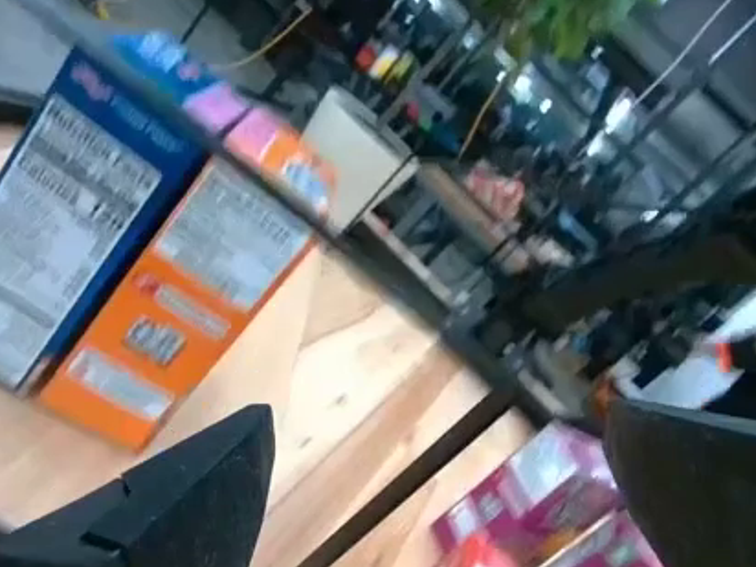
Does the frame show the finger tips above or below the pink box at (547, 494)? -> above
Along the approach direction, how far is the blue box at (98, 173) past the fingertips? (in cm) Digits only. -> 7.2
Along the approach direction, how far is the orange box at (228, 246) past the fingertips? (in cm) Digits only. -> 7.7
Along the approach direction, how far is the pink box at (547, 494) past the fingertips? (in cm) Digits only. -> 21.7
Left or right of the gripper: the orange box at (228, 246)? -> left
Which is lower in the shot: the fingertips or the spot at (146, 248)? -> the fingertips
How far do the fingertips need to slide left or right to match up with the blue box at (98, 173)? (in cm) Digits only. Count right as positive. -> -9.0
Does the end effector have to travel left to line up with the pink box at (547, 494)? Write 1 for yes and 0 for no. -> 0
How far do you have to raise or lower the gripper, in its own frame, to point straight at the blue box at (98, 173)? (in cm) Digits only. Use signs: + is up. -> 3.8
